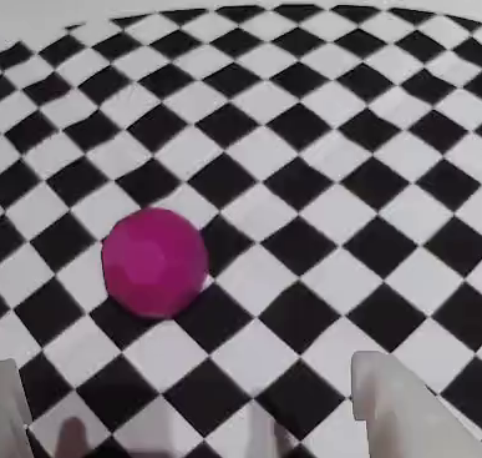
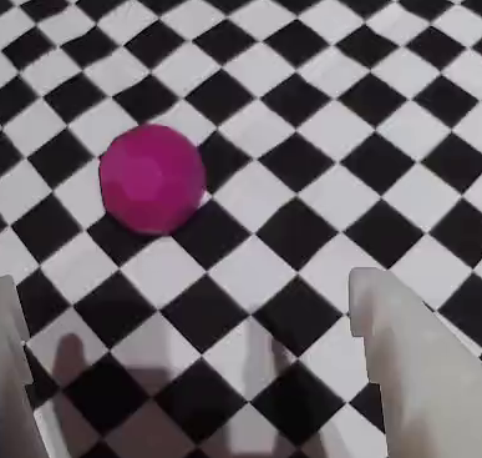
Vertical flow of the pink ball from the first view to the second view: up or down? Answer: up
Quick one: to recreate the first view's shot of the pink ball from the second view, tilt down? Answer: no
